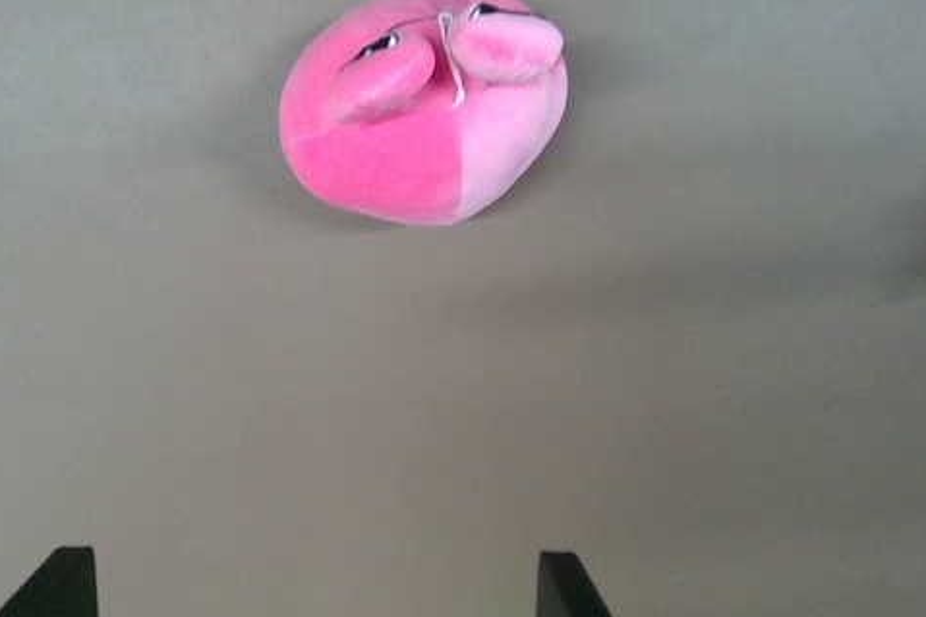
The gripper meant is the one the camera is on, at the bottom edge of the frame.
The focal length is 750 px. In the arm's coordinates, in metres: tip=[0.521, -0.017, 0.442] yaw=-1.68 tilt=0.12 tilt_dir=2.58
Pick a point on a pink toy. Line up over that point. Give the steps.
Pink toy: pixel (426, 99)
Spot straight below the gripper: (381, 287)
Error right in the image: about 0.030 m
Error up in the image: about 0.126 m
Image right, in the arm's axes = (cos(yaw), sin(yaw)) = (cos(-1.68), sin(-1.68)) = (-0.109, -0.994)
Image up, in the arm's axes = (-sin(yaw), cos(yaw)) = (0.994, -0.109)
Move = error right * image right + error up * image up = 0.030 * (-0.109, -0.994) + 0.126 * (0.994, -0.109) = (0.122, -0.044) m
New position = tip + move = (0.521, -0.017) + (0.122, -0.044) = (0.643, -0.061) m
Distance to move = sqrt(0.122^2 + (-0.044)^2) = 0.130 m
Lined up before the move (within 0.02 m)? 0.130 >= 0.02, so no
